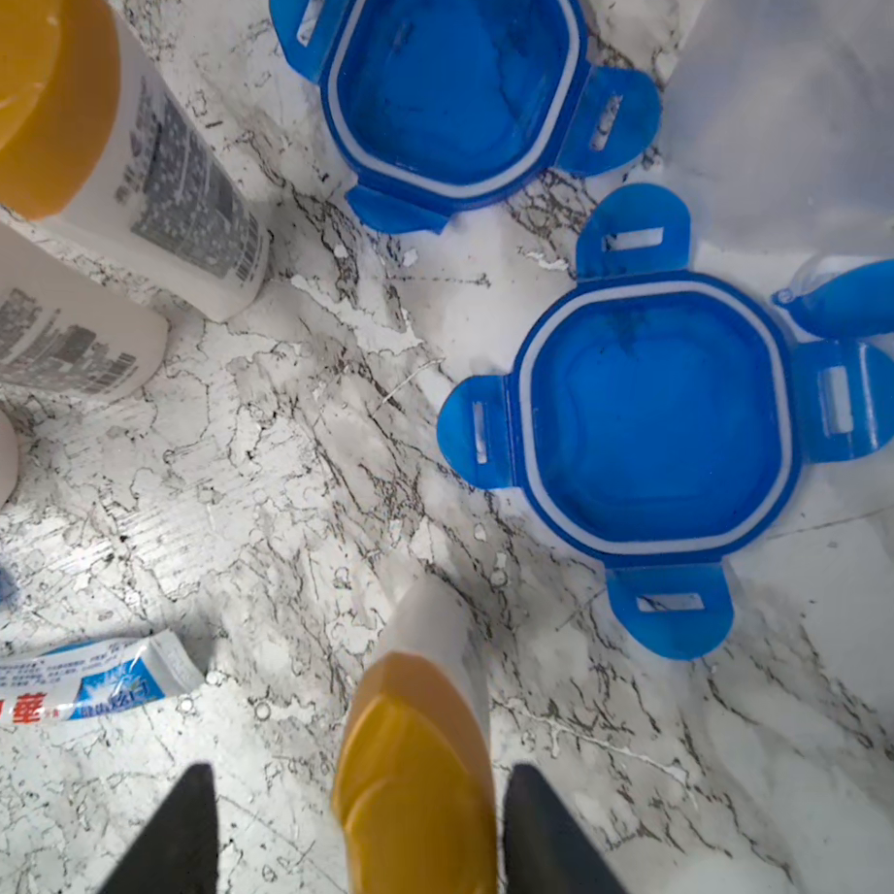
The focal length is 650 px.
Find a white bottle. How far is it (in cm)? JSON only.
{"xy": [67, 129], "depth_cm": 11.7}
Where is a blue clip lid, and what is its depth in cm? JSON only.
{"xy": [468, 97], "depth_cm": 21.8}
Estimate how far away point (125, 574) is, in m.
0.227
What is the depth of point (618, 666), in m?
0.203
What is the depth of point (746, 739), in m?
0.198
